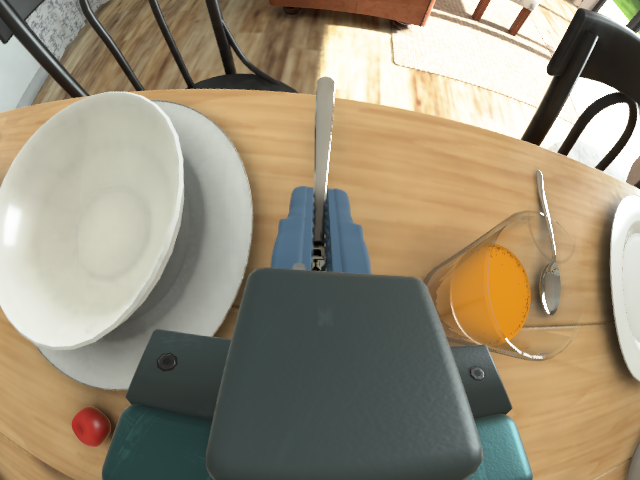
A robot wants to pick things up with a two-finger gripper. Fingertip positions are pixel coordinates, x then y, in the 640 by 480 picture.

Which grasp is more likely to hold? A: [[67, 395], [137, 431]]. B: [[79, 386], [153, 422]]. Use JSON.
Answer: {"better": "A", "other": "slips"}

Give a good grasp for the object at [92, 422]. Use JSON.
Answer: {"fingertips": [[84, 392], [116, 452]]}

